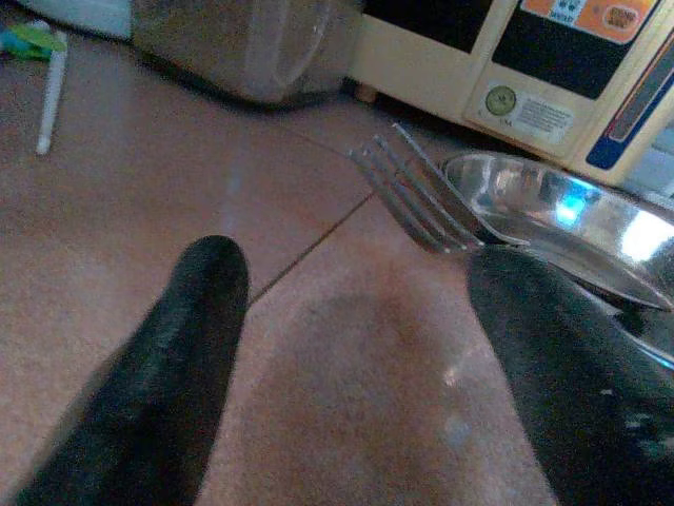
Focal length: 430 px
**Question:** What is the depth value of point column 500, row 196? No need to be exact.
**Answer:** 9 inches

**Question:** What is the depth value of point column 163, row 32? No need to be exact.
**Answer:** 10 inches

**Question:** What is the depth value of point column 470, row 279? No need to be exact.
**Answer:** 4 inches

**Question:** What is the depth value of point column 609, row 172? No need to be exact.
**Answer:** 11 inches

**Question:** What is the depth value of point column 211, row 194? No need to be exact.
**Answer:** 7 inches

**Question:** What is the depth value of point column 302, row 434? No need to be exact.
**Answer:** 4 inches

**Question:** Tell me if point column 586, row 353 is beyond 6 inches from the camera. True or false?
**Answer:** false

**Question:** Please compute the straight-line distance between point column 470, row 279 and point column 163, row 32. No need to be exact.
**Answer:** 9 inches

